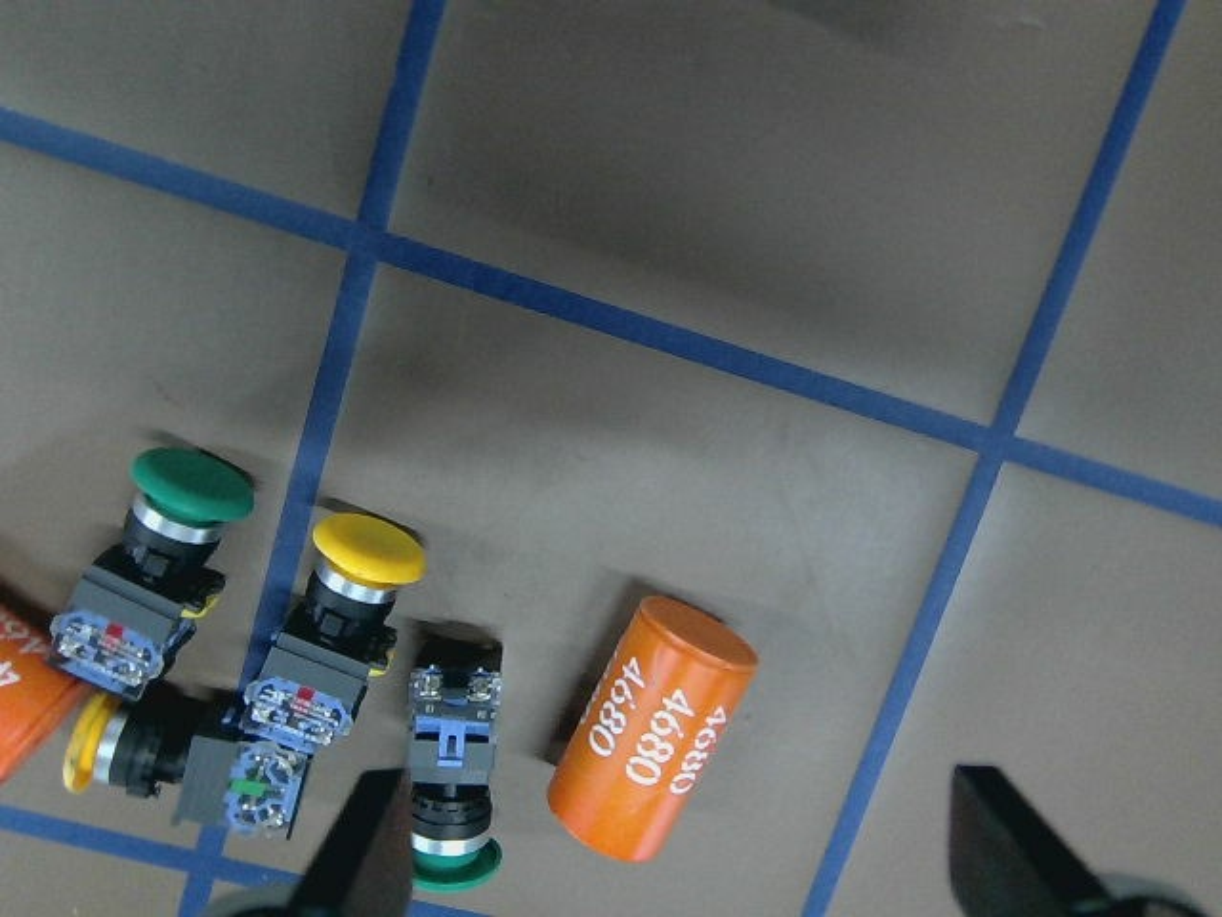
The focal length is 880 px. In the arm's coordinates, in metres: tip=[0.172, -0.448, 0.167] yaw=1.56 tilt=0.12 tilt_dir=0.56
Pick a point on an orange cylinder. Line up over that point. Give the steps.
Orange cylinder: at (680, 669)
Spot straight below the gripper: (619, 525)
Error right in the picture ≈ 0.016 m
Error up in the picture ≈ -0.037 m
Picture right, in the arm's axes = (cos(yaw), sin(yaw)) = (cos(1.56), sin(1.56)) = (0.011, 1.000)
Picture up, in the arm's axes = (-sin(yaw), cos(yaw)) = (-1.000, 0.011)
Move = error right × picture right + error up × picture up = 0.016 × (0.011, 1.000) + (-0.037) × (-1.000, 0.011) = (0.037, 0.016) m
New position = tip + move = (0.172, -0.448) + (0.037, 0.016) = (0.209, -0.432) m
Length of the move = √(0.037² + 0.016²) = 0.040 m
Lined up before moving (within 0.02 m)? 0.040 ≥ 0.02, so no
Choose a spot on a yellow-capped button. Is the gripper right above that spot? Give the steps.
Yellow-capped button: at (371, 553)
Spot straight below the gripper: (619, 525)
Error right in the picture ≈ -0.083 m
Error up in the picture ≈ 0.003 m
Picture right, in the arm's axes = (cos(yaw), sin(yaw)) = (cos(1.56), sin(1.56)) = (0.011, 1.000)
Picture up, in the arm's axes = (-sin(yaw), cos(yaw)) = (-1.000, 0.011)
Move = error right × picture right + error up × picture up = -0.083 × (0.011, 1.000) + 0.003 × (-1.000, 0.011) = (-0.004, -0.083) m
New position = tip + move = (0.172, -0.448) + (-0.004, -0.083) = (0.168, -0.531) m
Length of the move = √((-0.004)² + (-0.083)²) = 0.083 m
Lined up (within 0.02 m)? 0.083 ≥ 0.02, so no
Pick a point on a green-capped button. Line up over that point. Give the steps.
Green-capped button: at (188, 486)
Spot straight below the gripper: (619, 525)
Error right in the picture ≈ -0.138 m
Error up in the picture ≈ 0.027 m
Picture right, in the arm's axes = (cos(yaw), sin(yaw)) = (cos(1.56), sin(1.56)) = (0.011, 1.000)
Picture up, in the arm's axes = (-sin(yaw), cos(yaw)) = (-1.000, 0.011)
Move = error right × picture right + error up × picture up = -0.138 × (0.011, 1.000) + 0.027 × (-1.000, 0.011) = (-0.029, -0.138) m
New position = tip + move = (0.172, -0.448) + (-0.029, -0.138) = (0.143, -0.586) m
Length of the move = √((-0.029)² + (-0.138)²) = 0.141 m
Lined up before moving (within 0.02 m)? 0.141 ≥ 0.02, so no
